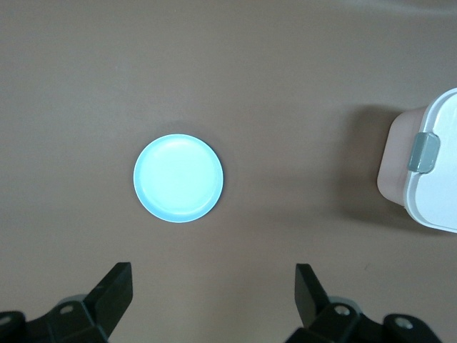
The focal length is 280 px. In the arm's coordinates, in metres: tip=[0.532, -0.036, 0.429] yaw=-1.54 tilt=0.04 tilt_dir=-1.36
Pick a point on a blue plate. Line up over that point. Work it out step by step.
Blue plate: at (179, 178)
Where the gripper would land: (217, 188)
Gap right in the picture ≈ -0.080 m
Gap up in the picture ≈ 0.021 m
Picture right, in the arm's axes = (cos(yaw), sin(yaw)) = (cos(-1.54), sin(-1.54)) = (0.031, -1.000)
Picture up, in the arm's axes = (-sin(yaw), cos(yaw)) = (1.000, 0.031)
Move = gap right × picture right + gap up × picture up = -0.080 × (0.031, -1.000) + 0.021 × (1.000, 0.031) = (0.019, 0.081) m
New position = tip + move = (0.532, -0.036) + (0.019, 0.081) = (0.551, 0.045) m
Distance to move = √(0.019² + 0.081²) = 0.083 m
Lined up already (within 0.02 m)? 0.083 ≥ 0.02, so no
